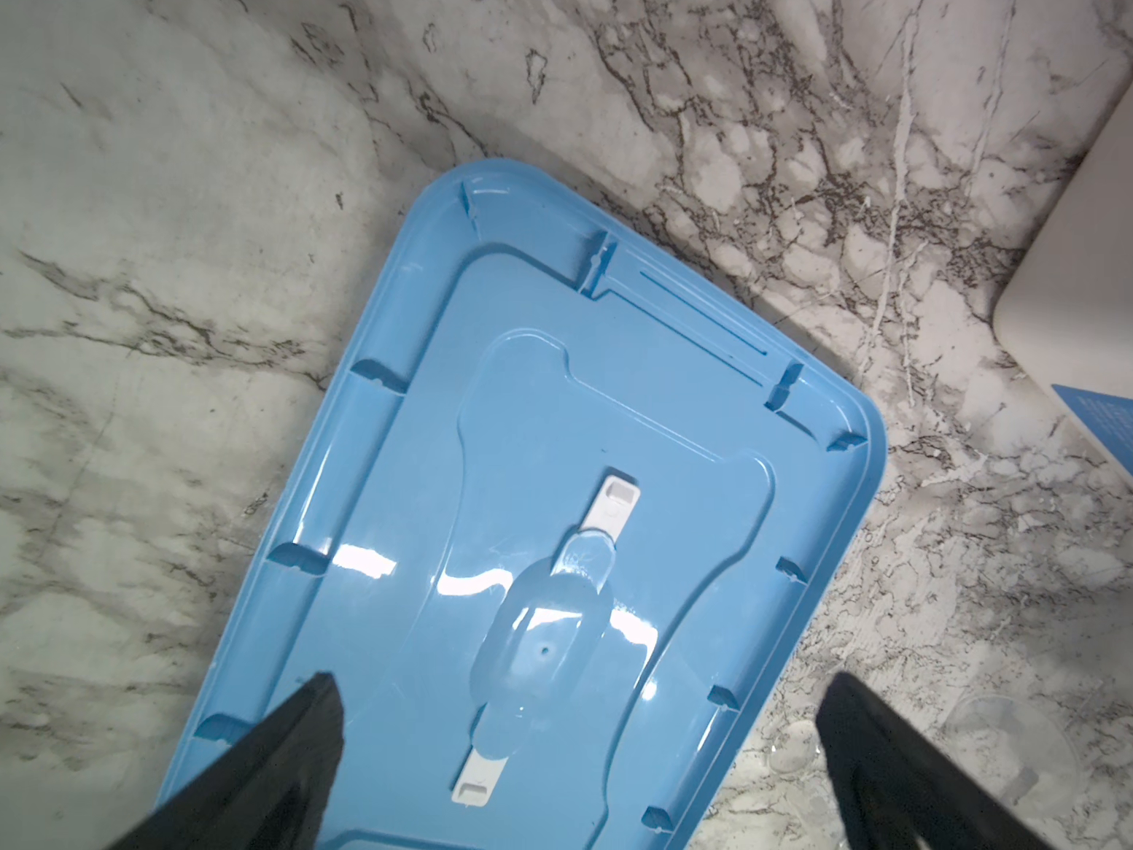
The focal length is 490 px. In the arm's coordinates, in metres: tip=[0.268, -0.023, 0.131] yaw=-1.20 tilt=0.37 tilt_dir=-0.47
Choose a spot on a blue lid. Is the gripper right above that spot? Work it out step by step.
Blue lid: at (555, 377)
Where the gripper would land: (494, 488)
Gap right in the image ≈ 0.027 m
Gap up in the image ≈ 0.042 m
Image right, in the arm's axes = (cos(yaw), sin(yaw)) = (cos(-1.20), sin(-1.20)) = (0.362, -0.932)
Image up, in the arm's axes = (-sin(yaw), cos(yaw)) = (0.932, 0.362)
Move = gap right × image right + gap up × image up = 0.027 × (0.362, -0.932) + 0.042 × (0.932, 0.362) = (0.049, -0.010) m
New position = tip + move = (0.268, -0.023) + (0.049, -0.010) = (0.317, -0.033) m
Distance to move = √(0.049² + (-0.010)²) = 0.050 m
Lined up (within 0.02 m)? 0.050 ≥ 0.02, so no
